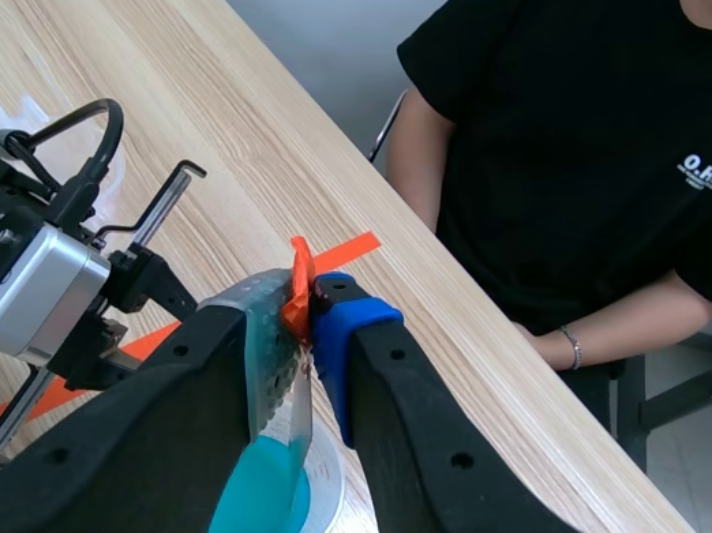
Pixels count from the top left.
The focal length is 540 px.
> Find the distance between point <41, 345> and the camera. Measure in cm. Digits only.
17.4
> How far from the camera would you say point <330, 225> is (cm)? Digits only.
53.2
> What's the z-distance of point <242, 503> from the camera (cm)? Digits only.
35.5
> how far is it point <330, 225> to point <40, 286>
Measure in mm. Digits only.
374
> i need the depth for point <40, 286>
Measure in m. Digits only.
0.169
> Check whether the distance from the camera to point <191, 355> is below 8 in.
yes
